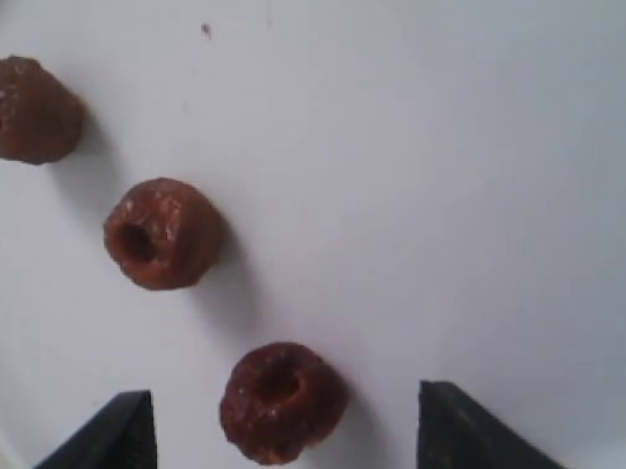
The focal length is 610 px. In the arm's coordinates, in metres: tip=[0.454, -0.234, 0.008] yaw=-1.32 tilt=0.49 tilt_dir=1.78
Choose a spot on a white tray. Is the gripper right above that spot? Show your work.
White tray: pixel (439, 178)
Going straight down, the gripper lands at: (306, 406)
Error right in the image ≈ 0.020 m
Error up in the image ≈ 0.046 m
Image right, in the arm's axes = (cos(yaw), sin(yaw)) = (cos(-1.32), sin(-1.32)) = (0.248, -0.969)
Image up, in the arm's axes = (-sin(yaw), cos(yaw)) = (0.969, 0.248)
Move = error right × image right + error up × image up = 0.020 × (0.248, -0.969) + 0.046 × (0.969, 0.248) = (0.050, -0.008) m
Target = tip + move = (0.454, -0.234) + (0.050, -0.008) = (0.504, -0.242) m
Distance to move = √(0.050² + (-0.008)²) = 0.051 m
Lined up (within 0.02 m)? 0.051 ≥ 0.02, so no
